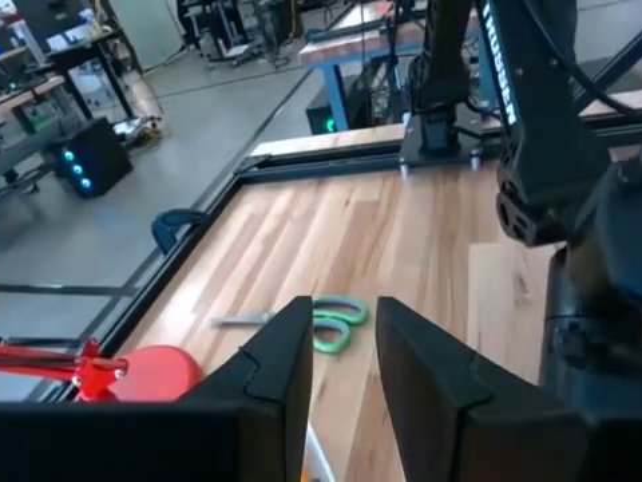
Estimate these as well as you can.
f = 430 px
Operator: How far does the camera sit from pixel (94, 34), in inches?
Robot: 177.4in.
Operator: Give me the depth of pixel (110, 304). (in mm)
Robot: 2412mm.
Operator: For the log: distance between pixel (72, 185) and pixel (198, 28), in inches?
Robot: 125.0in.
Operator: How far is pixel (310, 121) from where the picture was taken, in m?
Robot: 2.327m.
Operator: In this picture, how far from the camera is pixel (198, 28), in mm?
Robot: 5802mm.
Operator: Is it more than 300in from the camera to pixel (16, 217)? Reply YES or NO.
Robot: NO.
